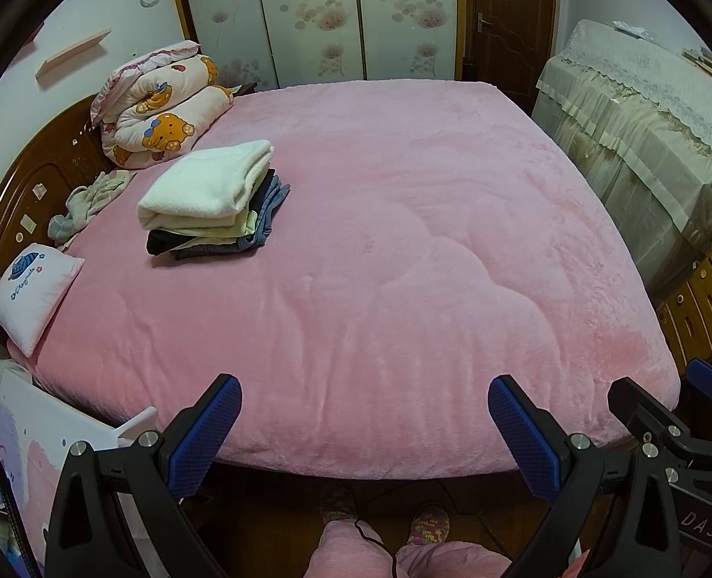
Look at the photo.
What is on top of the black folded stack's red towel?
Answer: There's no red towel; the top one is white.
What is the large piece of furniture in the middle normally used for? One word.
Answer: Sleeping
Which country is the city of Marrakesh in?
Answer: Marrakesh is in Morocco.
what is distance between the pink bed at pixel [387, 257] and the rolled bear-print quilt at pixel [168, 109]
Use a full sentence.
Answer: The Euclidean distance from the pink bed at pixel [387, 257] to the rolled bear-print quilt at pixel [168, 109] measures 46.7 inches.
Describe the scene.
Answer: This is a bedroom with a large bed under a fluffy pink cover, with a stack of folded fabric, a bear-print quilt and a small pillow near the headboard. Sliding doors with a floral pattern and a brown door are at the back, and a lace-draped piece of furniture stands on the right. Dark gripper jaws with blue pads and a person's feet are visible at the bottom.
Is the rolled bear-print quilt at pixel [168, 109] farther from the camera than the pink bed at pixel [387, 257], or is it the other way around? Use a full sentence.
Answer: As for the rolled bear-print quilt at pixel [168, 109] and the pink bed at pixel [387, 257], the farther away is the rolled bear-print quilt.
